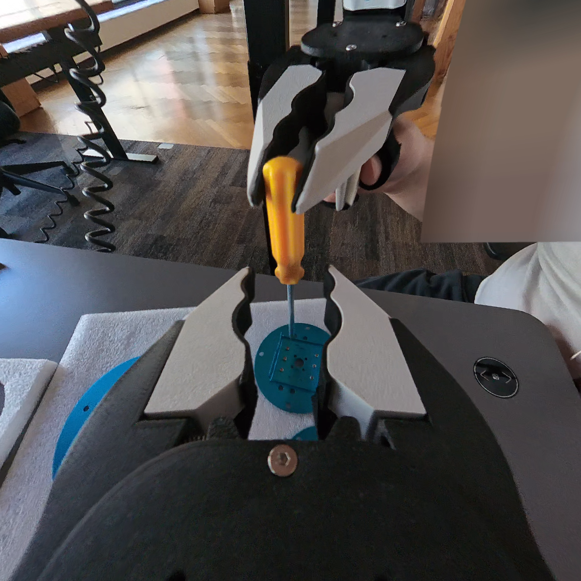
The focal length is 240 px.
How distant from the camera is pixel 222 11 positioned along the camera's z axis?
4.969 meters

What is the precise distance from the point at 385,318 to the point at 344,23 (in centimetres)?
19.6

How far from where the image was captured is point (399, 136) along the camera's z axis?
0.578 feet

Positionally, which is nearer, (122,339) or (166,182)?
(122,339)

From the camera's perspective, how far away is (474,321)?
24.4 cm

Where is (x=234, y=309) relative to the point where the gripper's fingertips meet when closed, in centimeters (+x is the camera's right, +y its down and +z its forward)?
(-2.2, 2.2, -5.4)

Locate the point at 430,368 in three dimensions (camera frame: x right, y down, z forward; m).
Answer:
(0.042, 0.024, 0.074)

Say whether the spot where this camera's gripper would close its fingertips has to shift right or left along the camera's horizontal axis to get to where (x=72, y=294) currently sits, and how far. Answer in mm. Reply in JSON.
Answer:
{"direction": "left", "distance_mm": 245}

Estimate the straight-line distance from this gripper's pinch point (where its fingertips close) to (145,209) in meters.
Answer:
1.653

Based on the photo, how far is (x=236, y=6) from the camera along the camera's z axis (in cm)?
499.0

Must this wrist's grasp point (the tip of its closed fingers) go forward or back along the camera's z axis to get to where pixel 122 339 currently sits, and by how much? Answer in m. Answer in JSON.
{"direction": "forward", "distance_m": 0.086}

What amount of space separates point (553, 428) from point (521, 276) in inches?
7.07

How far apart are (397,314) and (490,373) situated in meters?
0.090

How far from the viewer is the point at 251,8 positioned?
376 mm

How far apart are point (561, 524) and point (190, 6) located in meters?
7.516

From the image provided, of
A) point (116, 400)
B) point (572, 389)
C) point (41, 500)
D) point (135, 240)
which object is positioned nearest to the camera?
point (116, 400)

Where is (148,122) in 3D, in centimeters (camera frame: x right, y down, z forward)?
(-124.8, -147.7, 214.5)

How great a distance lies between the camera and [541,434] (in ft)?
0.617

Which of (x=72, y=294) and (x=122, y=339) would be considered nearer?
(x=122, y=339)

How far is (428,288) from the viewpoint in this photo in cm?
41.5

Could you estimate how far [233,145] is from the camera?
190.1cm

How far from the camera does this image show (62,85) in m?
2.691

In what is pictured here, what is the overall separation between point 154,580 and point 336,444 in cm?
3.6

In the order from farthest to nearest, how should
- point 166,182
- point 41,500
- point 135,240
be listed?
point 166,182 → point 135,240 → point 41,500

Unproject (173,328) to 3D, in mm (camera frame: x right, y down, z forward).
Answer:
(-43, 14, 90)

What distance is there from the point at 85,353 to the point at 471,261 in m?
1.484
